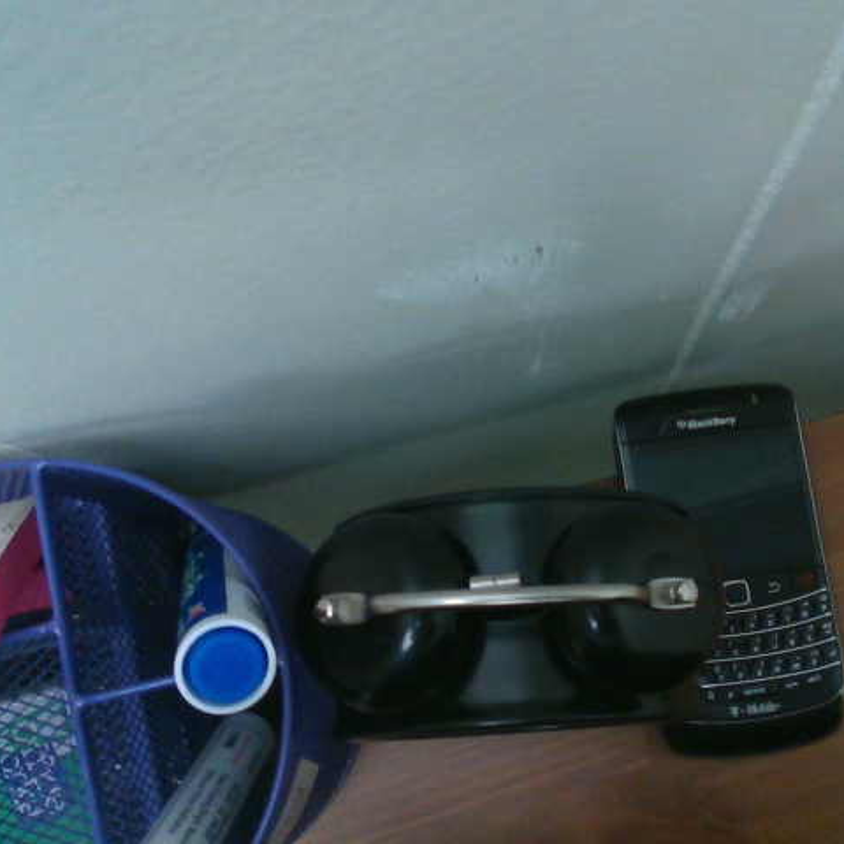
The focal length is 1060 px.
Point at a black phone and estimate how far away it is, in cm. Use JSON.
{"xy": [721, 449], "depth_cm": 33.3}
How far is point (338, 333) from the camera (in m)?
0.235
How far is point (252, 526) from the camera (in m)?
0.270
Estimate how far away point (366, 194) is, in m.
0.175
